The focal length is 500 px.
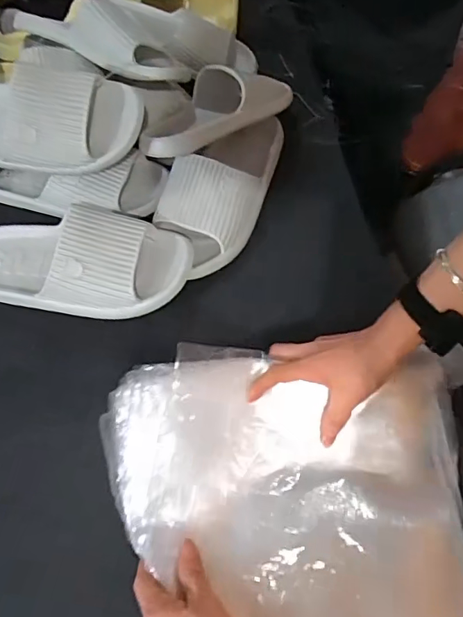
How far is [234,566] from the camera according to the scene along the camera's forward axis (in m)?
0.420

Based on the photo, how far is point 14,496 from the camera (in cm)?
56.0

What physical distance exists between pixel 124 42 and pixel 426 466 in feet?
1.896

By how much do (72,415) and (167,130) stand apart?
36.8 cm

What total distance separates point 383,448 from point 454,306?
148mm

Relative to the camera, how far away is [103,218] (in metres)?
0.567

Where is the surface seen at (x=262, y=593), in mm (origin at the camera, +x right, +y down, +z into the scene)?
(26, 222, 407)

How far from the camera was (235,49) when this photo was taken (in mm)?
754

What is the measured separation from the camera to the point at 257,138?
0.675 m

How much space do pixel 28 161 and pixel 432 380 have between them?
1.652 ft

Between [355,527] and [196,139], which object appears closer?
[355,527]

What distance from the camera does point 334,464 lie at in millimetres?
461

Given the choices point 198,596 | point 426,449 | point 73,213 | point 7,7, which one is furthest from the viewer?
point 7,7

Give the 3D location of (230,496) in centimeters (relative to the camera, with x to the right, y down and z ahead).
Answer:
(0.0, 16.1, 44.3)

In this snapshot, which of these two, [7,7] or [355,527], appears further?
[7,7]

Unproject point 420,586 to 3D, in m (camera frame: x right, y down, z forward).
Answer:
(0.146, 0.212, 0.394)

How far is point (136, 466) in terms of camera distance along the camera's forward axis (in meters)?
0.448

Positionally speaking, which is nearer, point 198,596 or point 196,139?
point 198,596

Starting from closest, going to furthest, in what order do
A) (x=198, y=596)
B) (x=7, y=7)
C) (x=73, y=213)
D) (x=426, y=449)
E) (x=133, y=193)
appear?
(x=198, y=596) → (x=426, y=449) → (x=73, y=213) → (x=133, y=193) → (x=7, y=7)

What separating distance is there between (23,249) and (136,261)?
0.491 ft

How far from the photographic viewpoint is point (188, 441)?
17.92 inches

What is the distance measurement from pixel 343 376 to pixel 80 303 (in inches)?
11.93

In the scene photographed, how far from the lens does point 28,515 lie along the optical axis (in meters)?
0.558
